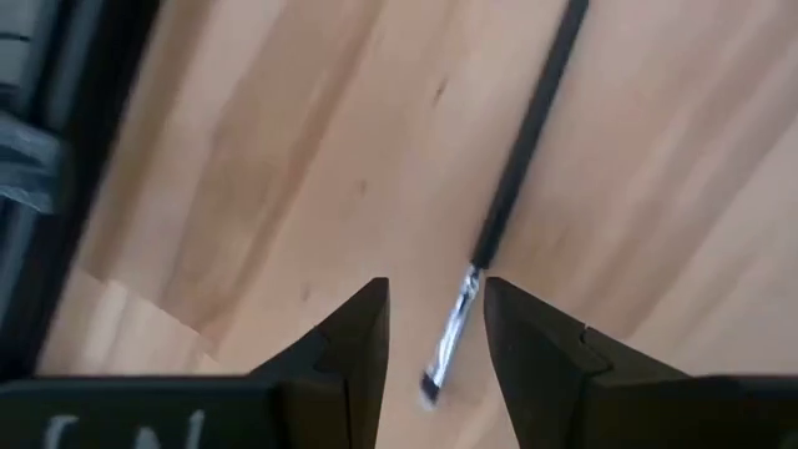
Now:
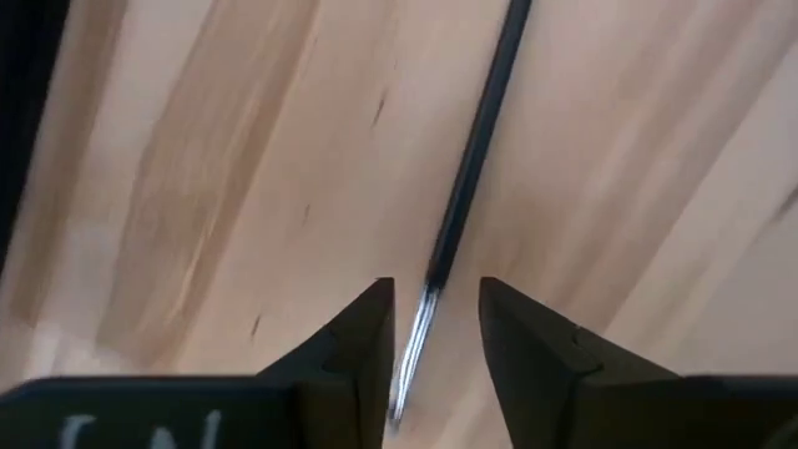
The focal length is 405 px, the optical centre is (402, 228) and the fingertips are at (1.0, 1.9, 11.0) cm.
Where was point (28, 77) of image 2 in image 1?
[126, 56]
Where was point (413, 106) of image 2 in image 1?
[469, 96]
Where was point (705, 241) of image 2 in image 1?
[744, 245]
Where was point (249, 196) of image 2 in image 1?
[310, 173]
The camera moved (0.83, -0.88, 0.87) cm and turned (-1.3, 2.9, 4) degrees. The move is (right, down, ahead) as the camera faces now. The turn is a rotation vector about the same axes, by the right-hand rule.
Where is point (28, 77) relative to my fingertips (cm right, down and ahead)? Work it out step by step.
Same point in image 1: (126, 56)
Lens distortion: small
Corrected for the turn = (126, 56) rotated by (1.3, -2.9, -4) degrees = (80, 60)
Parallax in x = 80 − 28 = 52 px
Pixels from centre = 80 − 402 = -322 px
Depth = (focal length × move right − pixels from centre × move ahead) / parallax = (405 × 0.83 − (-322) × 0.87) / 52 = (336.15 − (-280.14)) / 52 = 616.29 / 52 = 11.9 cm
Right of the camera = (x − centre x) × depth / focal length = (28 − 402) × 11.9 / 405 = -11.0 cm
Down from the camera = (y − centre y) × depth / focal length = (77 − 228) × 11.9 / 405 = -4.4 cm
Offset = (right, down, depth) − fingertips = (-11.0, -4.4, 11.9) − (1.0, 1.9, 11.0) = (-12.0, -6.3, 0.9) cm
Is that point where the fingertips would close? no
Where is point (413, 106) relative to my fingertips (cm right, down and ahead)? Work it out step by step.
Same point in image 1: (469, 96)
Lens distortion: small
Corrected for the turn = (469, 96) rotated by (1.3, -2.9, -4) degrees = (439, 83)
Parallax in x = 439 − 413 = 26 px
Pixels from centre = 439 − 402 = 37 px
Depth = (focal length × move right − pixels from centre × move ahead) / parallax = (405 × 0.83 − 37 × 0.87) / 26 = (336.15 − 32.19) / 26 = 303.96 / 26 = 11.7 cm
Right of the camera = (x − centre x) × depth / focal length = (413 − 402) × 11.7 / 405 = 0.3 cm
Down from the camera = (y − centre y) × depth / focal length = (106 − 228) × 11.7 / 405 = -3.5 cm
Offset = (right, down, depth) − fingertips = (0.3, -3.5, 11.7) − (1.0, 1.9, 11.0) = (-0.7, -5.4, 0.7) cm
Is that point where the fingertips would close? no
